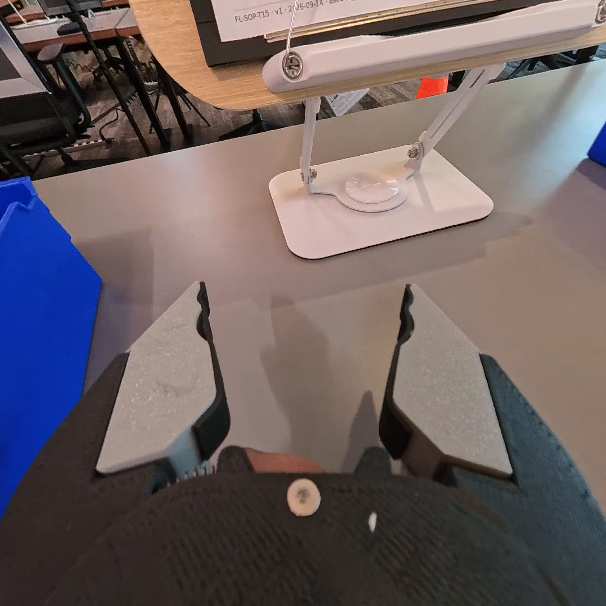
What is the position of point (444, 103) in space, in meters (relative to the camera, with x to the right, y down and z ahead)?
(0.234, -0.327, 0.454)

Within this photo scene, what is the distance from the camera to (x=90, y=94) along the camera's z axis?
9.909 ft

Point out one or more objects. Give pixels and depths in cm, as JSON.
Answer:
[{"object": "wooden board", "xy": [162, 40], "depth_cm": 15.3}, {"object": "bare grey table", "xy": [190, 225], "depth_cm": 32.7}, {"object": "white stand", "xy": [379, 207], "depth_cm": 30.1}]

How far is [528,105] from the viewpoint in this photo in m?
0.426

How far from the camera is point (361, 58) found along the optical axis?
0.155 metres

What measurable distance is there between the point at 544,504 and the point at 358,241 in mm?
250

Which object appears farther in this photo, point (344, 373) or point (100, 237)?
point (100, 237)

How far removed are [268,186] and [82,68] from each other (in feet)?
14.988

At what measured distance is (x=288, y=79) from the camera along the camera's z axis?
15.6 centimetres

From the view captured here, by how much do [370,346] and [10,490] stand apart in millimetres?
221

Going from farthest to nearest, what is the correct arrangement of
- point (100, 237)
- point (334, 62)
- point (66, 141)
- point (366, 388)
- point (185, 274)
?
point (66, 141)
point (100, 237)
point (185, 274)
point (366, 388)
point (334, 62)

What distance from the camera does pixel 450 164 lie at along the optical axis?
0.344 m

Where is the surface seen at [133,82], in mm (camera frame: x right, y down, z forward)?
(-1140, -1480, 1892)

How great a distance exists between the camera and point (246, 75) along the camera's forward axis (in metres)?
0.167

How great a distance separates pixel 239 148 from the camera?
42.9cm

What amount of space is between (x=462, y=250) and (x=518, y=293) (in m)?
0.061

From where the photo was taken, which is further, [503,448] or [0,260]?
[0,260]

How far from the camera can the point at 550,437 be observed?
63mm
